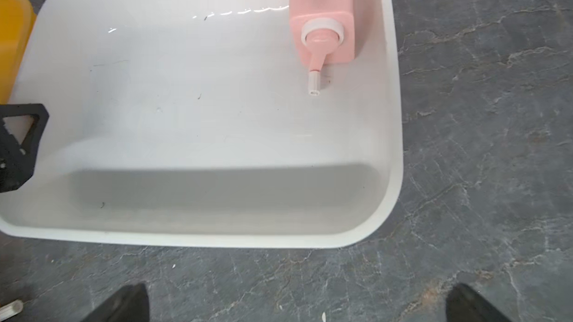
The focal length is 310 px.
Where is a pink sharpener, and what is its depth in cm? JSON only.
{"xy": [322, 10], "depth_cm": 24.2}
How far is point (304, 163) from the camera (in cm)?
29.1
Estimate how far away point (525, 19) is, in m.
0.29
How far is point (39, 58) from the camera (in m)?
0.32
